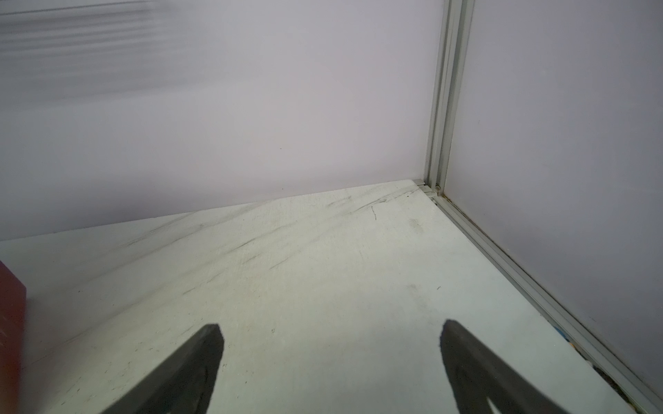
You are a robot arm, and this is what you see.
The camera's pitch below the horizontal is 32°.
